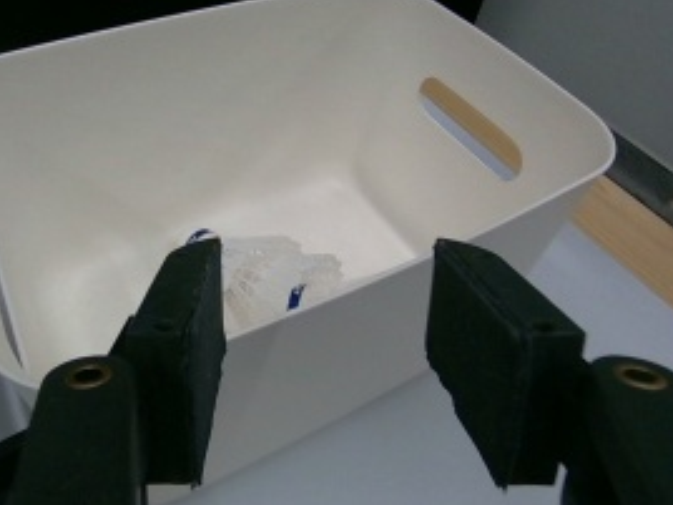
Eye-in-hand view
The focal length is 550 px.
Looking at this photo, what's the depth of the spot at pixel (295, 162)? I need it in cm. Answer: Approx. 38.2 cm
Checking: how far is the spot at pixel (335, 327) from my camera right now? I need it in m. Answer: Approx. 0.189 m
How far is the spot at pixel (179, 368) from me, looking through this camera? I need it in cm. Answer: Approx. 6.9 cm
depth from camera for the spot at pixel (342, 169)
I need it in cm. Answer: Approx. 40.4 cm
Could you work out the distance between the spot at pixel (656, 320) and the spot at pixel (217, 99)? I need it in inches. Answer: Approx. 12.3 in
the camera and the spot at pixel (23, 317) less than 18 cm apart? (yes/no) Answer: No
